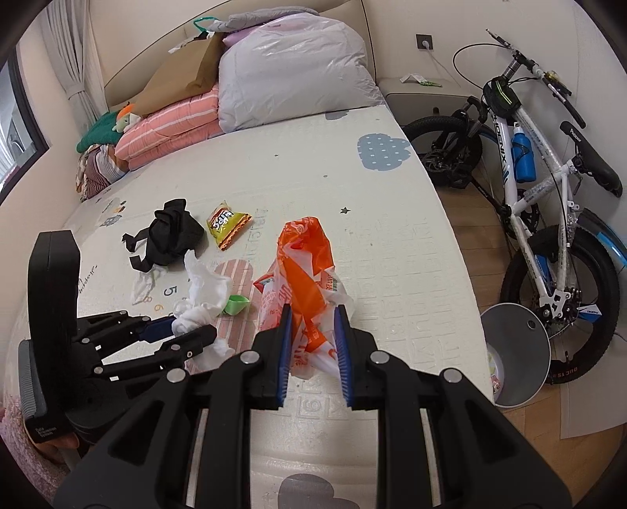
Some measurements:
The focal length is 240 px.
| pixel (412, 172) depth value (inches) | 14.1 |
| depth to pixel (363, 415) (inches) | 6.5 |
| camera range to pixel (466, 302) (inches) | 8.1 |
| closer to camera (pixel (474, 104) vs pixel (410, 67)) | pixel (474, 104) |
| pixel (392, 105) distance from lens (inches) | 32.3 |
